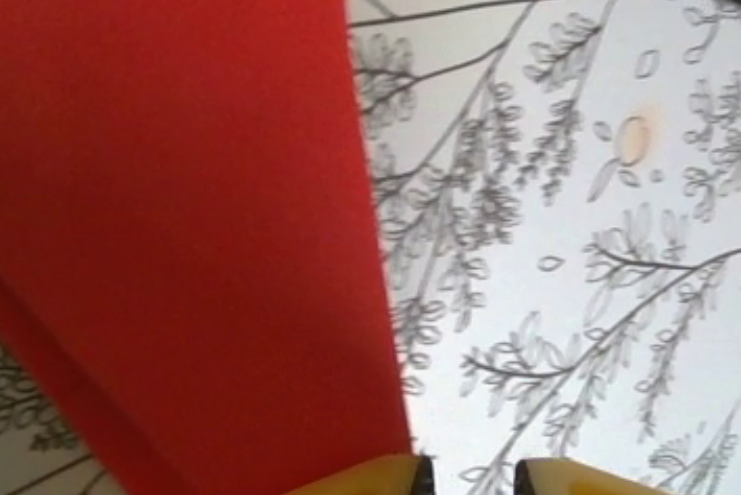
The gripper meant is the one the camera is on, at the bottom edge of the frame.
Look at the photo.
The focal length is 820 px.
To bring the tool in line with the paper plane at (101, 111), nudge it left.
